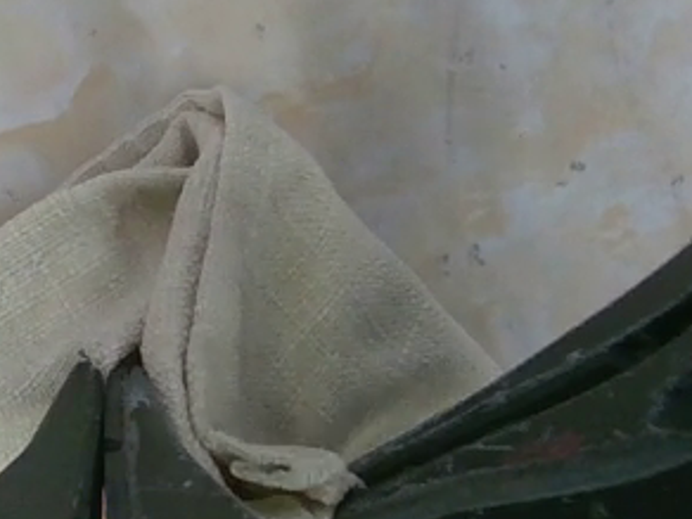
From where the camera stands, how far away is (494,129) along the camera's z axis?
215 mm

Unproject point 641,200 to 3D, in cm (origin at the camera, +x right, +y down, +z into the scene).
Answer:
(5.8, -1.2, 22.7)

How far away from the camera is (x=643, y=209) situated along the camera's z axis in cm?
22.7

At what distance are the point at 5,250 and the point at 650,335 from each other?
89 mm

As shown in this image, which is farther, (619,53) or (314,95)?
(619,53)

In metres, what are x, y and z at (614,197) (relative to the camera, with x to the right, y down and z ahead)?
(0.052, -0.012, 0.224)

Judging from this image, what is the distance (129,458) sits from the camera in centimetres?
10.4

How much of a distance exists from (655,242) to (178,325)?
0.12m

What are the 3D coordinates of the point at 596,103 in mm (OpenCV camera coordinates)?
(48, -32, 223)

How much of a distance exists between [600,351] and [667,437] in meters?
0.03

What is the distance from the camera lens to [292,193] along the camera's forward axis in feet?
0.56

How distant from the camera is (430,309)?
0.19m

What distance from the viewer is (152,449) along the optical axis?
0.11 m

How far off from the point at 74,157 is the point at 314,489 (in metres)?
0.08

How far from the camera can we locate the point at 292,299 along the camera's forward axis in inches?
6.79

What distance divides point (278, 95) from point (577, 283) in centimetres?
7.2

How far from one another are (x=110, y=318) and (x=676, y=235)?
127 millimetres

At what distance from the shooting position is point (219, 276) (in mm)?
159

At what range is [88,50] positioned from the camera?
187mm
